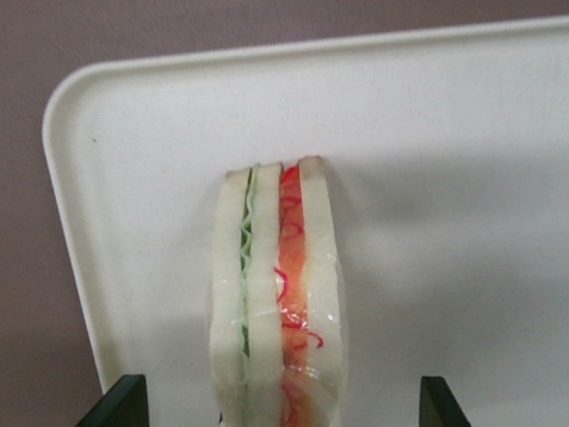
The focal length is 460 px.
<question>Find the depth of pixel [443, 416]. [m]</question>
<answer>0.11 m</answer>
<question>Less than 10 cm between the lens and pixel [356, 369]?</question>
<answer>no</answer>
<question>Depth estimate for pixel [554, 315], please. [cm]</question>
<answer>22 cm</answer>
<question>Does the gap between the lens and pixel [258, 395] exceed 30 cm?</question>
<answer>no</answer>
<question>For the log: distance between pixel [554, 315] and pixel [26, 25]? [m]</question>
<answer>0.29 m</answer>
